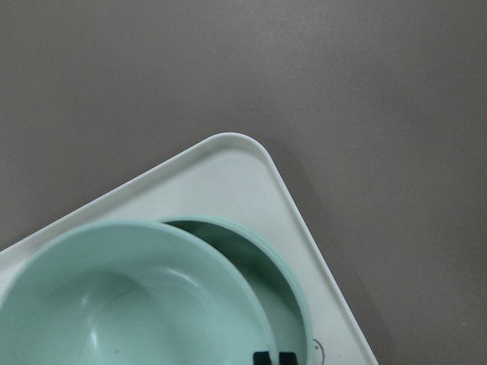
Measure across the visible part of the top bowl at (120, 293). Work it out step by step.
Physical size ≈ 13.6 cm
Edges: (6, 293), (253, 293)
Size in the image = 253 - 6 = 247 px
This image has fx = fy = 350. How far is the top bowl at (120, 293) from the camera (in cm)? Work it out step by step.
Depth = focal length * physical size / size in the image = 350 * 13.6 / 247 = 19.3 cm
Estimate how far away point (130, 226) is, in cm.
19.4
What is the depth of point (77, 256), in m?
0.199
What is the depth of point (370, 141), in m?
0.252
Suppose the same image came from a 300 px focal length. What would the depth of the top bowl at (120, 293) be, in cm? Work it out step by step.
Depth = focal length * physical size / size in the image = 300 * 13.6 / 247 = 16.5 cm
